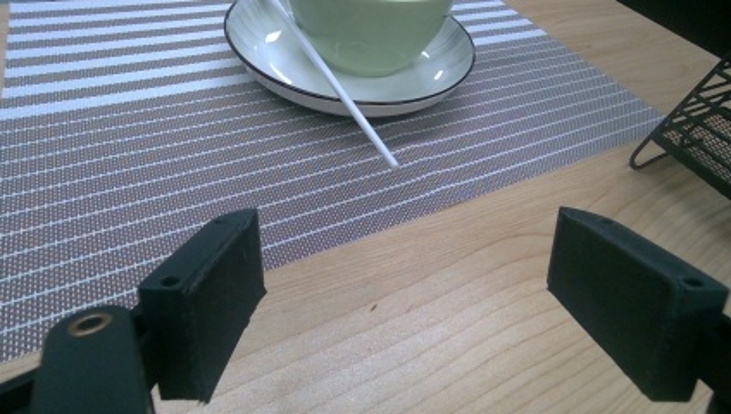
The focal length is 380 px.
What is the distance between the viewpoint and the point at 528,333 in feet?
0.57

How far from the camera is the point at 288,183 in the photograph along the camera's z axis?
0.701ft

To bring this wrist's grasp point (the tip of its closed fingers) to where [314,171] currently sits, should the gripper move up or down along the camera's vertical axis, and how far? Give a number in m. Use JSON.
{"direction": "up", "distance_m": 0.028}

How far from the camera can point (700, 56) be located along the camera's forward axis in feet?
1.28

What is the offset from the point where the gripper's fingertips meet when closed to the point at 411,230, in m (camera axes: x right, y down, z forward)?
(0.015, 0.005, 0.091)

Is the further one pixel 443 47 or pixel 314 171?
pixel 443 47

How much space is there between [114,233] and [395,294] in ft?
0.46

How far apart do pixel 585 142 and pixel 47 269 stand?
1.085 feet

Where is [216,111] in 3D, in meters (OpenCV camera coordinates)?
(-0.099, -0.063, 0.245)

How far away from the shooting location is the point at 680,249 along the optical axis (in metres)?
0.22

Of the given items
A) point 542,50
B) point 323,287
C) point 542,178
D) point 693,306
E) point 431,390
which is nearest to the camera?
point 693,306

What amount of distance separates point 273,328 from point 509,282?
4.66 inches

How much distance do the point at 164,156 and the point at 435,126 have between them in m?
0.17

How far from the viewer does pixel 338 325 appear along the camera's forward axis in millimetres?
167

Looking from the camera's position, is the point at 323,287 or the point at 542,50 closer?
the point at 323,287

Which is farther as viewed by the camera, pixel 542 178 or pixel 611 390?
pixel 542 178

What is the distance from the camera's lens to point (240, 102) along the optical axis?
253 mm

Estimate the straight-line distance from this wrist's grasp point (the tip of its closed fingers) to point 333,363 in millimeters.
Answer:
76

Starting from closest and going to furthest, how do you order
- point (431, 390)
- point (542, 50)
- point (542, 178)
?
point (431, 390) → point (542, 178) → point (542, 50)

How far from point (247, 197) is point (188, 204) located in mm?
30

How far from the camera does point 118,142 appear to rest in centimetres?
21.7

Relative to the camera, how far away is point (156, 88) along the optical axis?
9.90 inches

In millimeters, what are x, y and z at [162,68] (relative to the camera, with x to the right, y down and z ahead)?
(-146, -100, 267)

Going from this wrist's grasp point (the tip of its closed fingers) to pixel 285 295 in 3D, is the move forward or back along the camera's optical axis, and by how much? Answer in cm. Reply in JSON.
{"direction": "forward", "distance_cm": 5.9}

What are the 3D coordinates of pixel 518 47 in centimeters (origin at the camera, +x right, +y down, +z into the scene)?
(14.4, -15.2, 35.4)

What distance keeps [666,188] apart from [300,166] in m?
0.24

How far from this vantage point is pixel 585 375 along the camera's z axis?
0.545 feet
